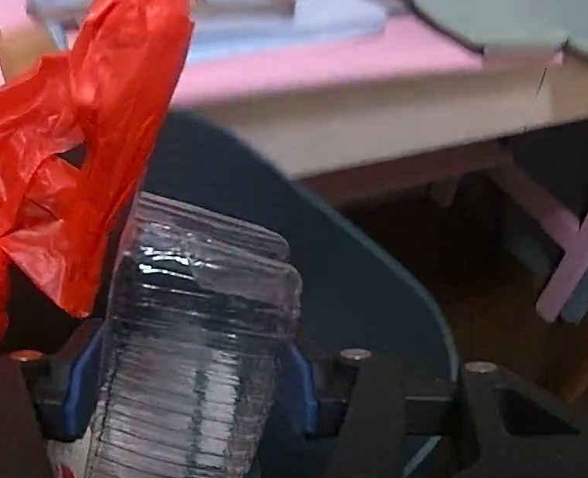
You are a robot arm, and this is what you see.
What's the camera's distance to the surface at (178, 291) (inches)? 4.9
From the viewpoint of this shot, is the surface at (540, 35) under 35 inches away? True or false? true
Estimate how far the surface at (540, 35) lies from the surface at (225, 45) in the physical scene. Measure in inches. 10.9
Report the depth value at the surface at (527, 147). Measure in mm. 1204
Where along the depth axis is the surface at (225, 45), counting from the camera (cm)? 33.8
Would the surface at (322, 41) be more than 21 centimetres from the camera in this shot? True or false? true
